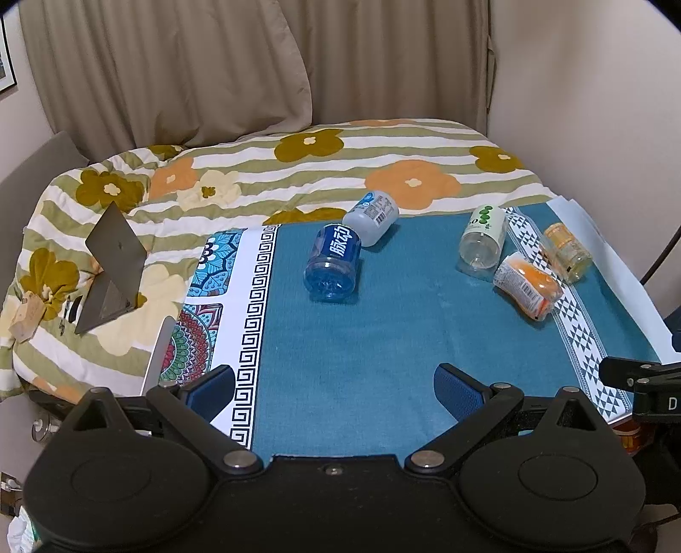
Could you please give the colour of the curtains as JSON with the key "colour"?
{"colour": "beige"}
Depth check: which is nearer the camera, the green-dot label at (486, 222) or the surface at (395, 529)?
surface at (395, 529)
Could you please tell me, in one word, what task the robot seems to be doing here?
Tidying
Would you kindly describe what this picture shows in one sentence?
A black gripper is held open over a cloth-covered table with several plastic containers and a crumpled packet on it, with a bed and curtains behind.
